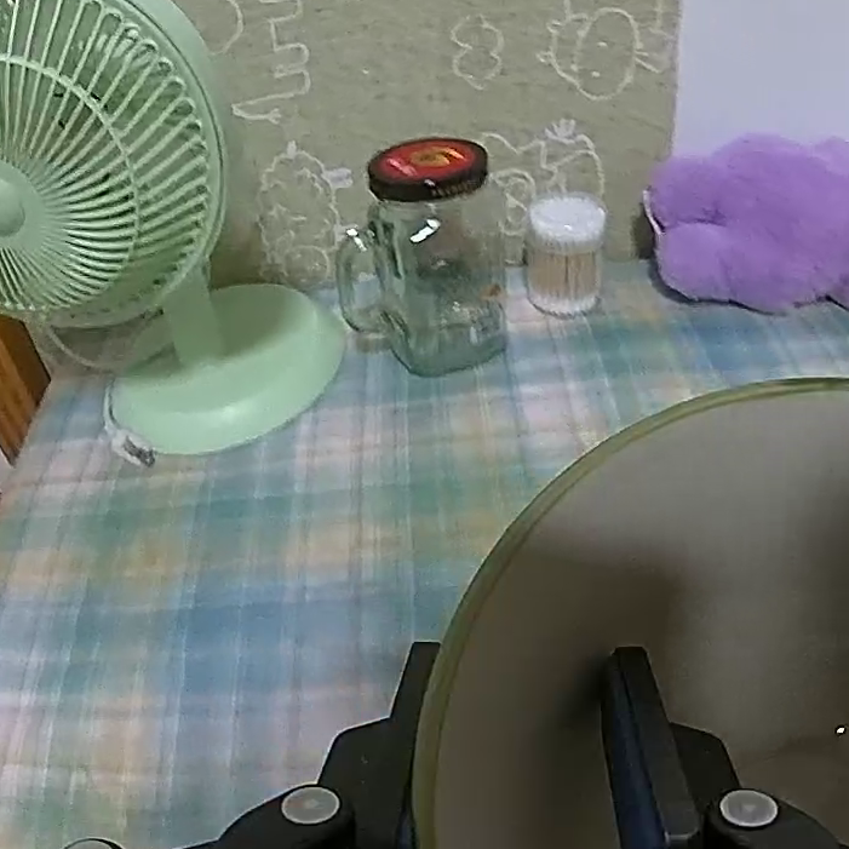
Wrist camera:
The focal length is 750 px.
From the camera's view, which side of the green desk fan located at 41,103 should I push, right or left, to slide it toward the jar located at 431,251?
left
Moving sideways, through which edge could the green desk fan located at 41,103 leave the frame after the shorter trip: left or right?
left
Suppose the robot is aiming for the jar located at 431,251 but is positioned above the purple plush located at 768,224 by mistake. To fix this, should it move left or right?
left
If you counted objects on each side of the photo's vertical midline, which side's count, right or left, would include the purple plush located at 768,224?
right
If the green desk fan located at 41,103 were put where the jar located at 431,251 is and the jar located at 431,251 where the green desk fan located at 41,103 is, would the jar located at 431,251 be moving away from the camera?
no
